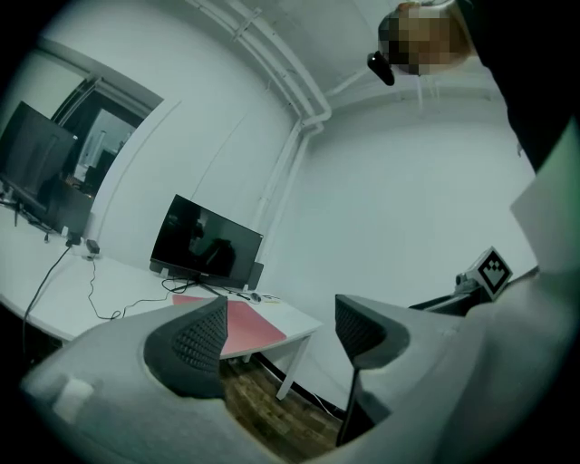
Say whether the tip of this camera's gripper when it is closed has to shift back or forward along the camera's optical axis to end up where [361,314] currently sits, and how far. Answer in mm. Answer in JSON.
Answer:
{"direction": "back", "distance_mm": 53}

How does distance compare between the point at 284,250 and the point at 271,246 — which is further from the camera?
the point at 284,250

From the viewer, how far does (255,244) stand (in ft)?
3.181

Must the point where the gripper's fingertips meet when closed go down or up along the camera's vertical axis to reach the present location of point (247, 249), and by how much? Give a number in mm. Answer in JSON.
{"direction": "down", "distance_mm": 80}

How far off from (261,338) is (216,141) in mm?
1307

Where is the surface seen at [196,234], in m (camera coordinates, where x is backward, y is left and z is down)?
(-0.685, 0.516, 0.021)

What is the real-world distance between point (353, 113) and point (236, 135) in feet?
6.121

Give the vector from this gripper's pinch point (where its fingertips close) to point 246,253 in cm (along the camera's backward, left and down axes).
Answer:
(-81.4, 29.5, 10.5)

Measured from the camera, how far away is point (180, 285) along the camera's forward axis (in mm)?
638

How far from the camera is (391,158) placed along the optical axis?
106.9cm

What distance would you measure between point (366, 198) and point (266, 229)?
973 millimetres

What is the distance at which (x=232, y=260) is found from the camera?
853 millimetres

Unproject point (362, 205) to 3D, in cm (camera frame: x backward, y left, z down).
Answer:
(-112.2, -66.5, -22.6)

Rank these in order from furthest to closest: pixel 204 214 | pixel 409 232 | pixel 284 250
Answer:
pixel 284 250 > pixel 409 232 > pixel 204 214

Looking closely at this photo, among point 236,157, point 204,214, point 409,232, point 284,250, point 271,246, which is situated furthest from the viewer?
point 284,250

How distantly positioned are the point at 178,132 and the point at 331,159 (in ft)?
5.177

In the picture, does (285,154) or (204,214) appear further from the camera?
(285,154)

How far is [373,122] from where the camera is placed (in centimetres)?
133.4

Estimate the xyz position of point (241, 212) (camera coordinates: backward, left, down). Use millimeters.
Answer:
(-1129, 399, -155)

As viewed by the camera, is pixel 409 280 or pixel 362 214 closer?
pixel 409 280

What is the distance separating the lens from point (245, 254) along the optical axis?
0.916 meters

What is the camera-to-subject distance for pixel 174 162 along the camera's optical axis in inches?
27.72

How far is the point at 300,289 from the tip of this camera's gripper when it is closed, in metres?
1.191

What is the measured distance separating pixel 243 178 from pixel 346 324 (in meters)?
1.233

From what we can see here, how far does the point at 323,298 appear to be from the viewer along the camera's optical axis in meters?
1.042

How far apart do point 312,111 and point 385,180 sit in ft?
3.885

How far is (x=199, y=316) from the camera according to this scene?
0.052 m
